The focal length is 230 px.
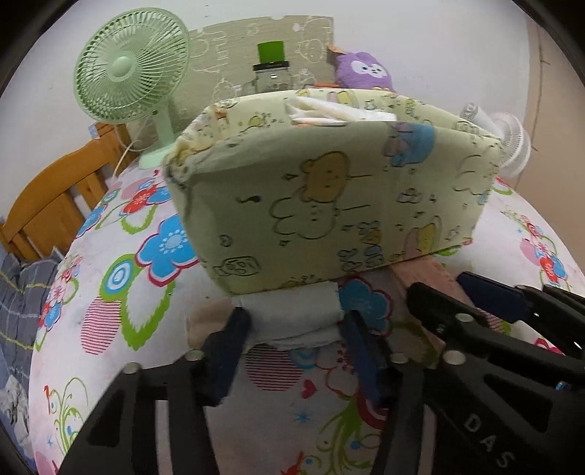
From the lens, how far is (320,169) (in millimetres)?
79

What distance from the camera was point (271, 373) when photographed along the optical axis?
110mm

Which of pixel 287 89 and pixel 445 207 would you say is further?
pixel 287 89

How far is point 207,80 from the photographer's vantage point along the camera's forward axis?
1.278 ft

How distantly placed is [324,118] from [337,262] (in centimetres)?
9.7

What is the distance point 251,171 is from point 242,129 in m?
0.153

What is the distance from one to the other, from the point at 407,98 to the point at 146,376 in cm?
28.2

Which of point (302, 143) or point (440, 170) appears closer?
point (302, 143)

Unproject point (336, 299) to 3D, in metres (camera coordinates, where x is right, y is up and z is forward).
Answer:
(0.022, -0.023, 0.114)

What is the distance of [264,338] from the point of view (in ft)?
0.383

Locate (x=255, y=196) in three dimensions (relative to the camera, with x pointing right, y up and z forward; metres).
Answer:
(-0.015, 0.022, 0.082)

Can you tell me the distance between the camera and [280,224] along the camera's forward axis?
0.313 feet

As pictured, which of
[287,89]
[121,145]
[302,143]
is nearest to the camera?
[302,143]

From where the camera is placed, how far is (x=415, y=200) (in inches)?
4.12

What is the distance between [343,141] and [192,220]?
6.5 cm

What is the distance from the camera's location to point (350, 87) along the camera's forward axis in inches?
15.61

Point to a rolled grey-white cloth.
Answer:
(293, 314)

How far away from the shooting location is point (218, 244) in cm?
9.4
